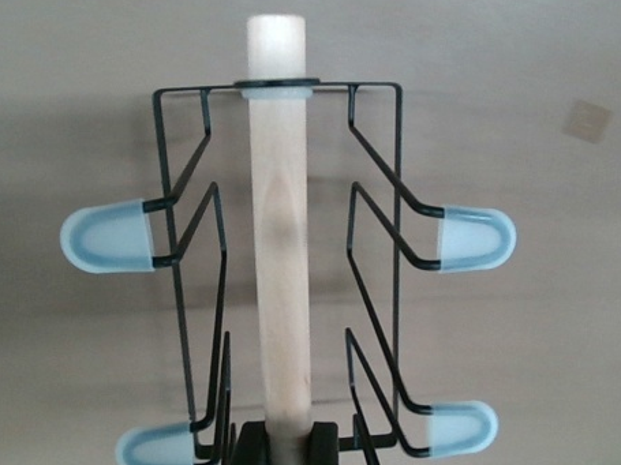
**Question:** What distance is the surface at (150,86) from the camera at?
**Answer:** 322mm

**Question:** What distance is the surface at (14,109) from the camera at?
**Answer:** 319mm

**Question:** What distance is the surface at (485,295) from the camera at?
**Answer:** 394mm

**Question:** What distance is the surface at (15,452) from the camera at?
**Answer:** 400mm

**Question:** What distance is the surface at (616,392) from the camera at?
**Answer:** 440mm

